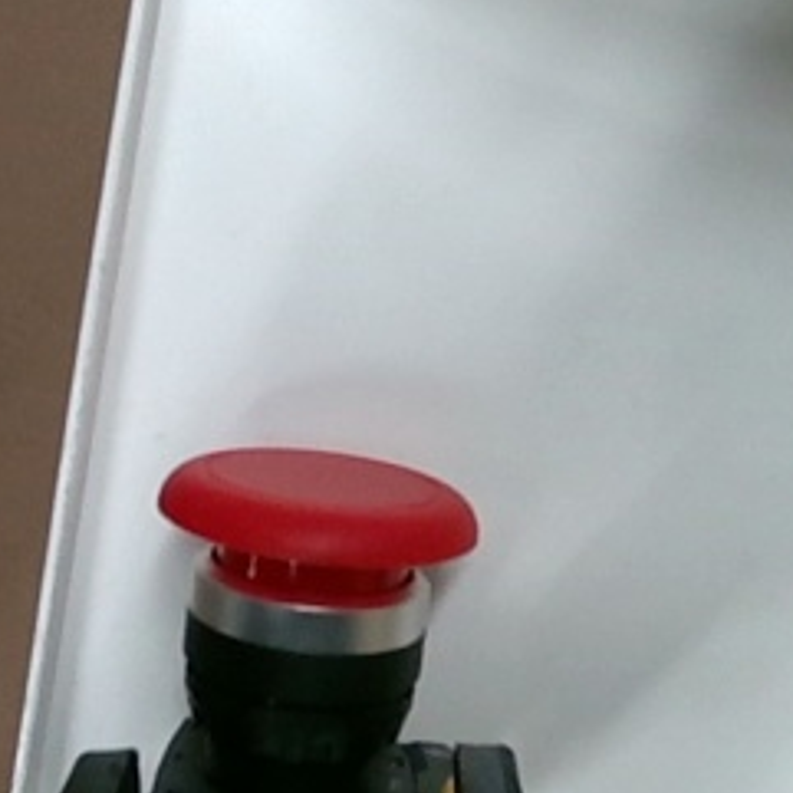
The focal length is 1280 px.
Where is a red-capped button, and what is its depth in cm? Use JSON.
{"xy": [337, 528], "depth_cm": 14.6}
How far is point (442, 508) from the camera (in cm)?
15.6
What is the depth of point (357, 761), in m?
0.15
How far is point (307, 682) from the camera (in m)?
0.15
